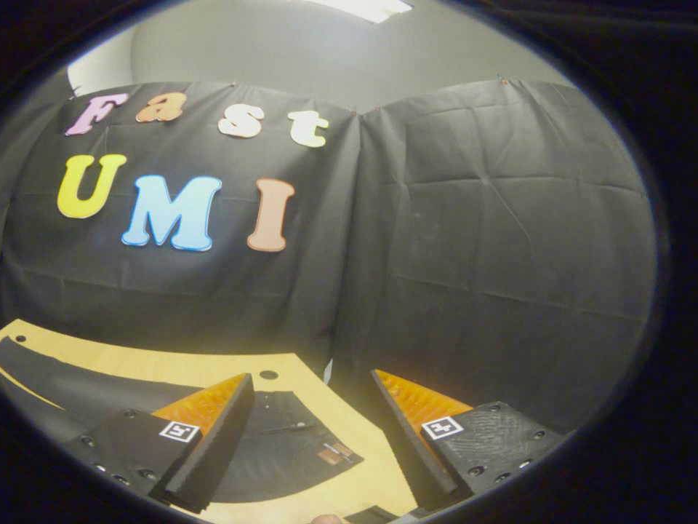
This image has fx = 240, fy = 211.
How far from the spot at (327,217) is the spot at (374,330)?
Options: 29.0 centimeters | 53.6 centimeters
53.6 centimeters
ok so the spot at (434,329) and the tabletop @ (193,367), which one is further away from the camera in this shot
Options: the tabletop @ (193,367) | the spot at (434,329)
the spot at (434,329)
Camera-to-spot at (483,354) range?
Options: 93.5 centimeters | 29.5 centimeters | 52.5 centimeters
52.5 centimeters
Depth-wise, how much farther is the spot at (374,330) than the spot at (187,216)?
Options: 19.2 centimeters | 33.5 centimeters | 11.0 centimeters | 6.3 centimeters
19.2 centimeters
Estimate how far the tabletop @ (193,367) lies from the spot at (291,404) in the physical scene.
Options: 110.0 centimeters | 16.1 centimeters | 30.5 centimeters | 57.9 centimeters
30.5 centimeters
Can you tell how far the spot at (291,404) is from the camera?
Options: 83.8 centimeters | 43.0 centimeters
43.0 centimeters
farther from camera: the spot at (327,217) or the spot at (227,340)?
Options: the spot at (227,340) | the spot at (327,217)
the spot at (327,217)
